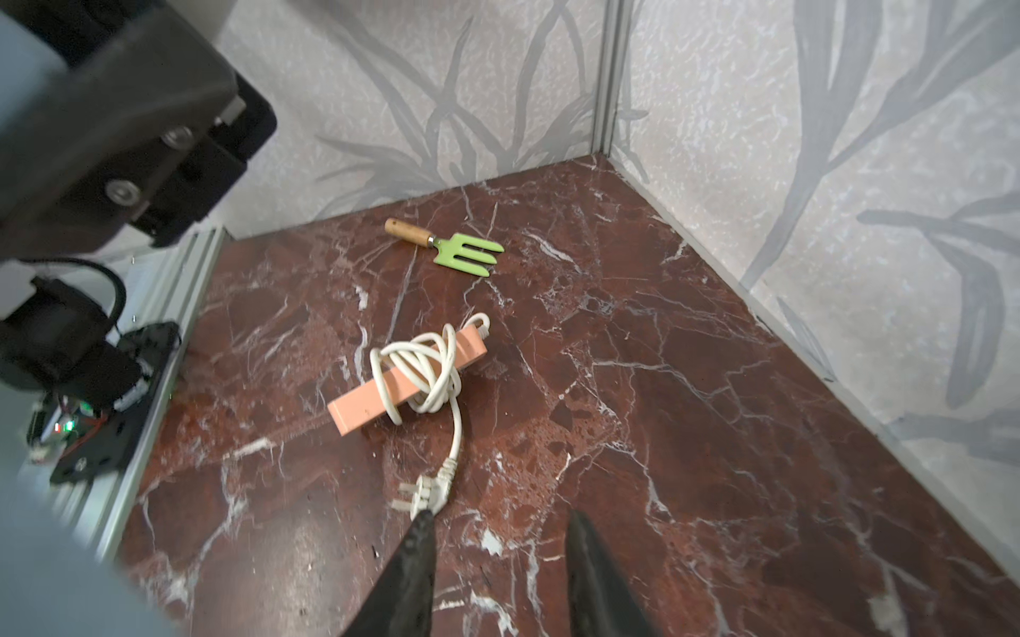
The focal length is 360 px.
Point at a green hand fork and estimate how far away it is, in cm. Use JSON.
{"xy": [455, 253], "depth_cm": 54.0}
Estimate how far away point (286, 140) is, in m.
0.584
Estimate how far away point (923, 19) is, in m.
0.270
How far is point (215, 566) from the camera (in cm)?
31.6
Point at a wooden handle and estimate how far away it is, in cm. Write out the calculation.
Pixel: (398, 229)
Opposite edges: (384, 224), (429, 239)
Size in pixels = √((429 - 384)² + (239 - 224)²) = 47 px
Actual size ≈ 7.8 cm
Depth = focal length × actual size / size in pixels = 360 × 7.8 / 47 = 59.7 cm
